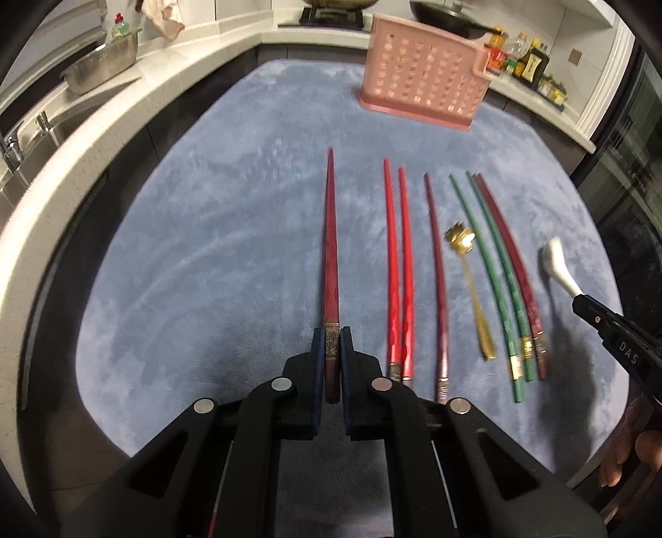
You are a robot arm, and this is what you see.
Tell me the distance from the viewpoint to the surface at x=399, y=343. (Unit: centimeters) Approximately 15.9 centimeters.
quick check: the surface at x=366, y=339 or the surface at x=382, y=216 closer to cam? The surface at x=366, y=339 is the nearer one.
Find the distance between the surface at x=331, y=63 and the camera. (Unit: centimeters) The depth is 42.2 centimeters.
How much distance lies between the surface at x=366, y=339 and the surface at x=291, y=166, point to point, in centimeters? 17.5 centimeters
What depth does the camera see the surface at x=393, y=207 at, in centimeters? Its depth is about 21.9 centimeters.
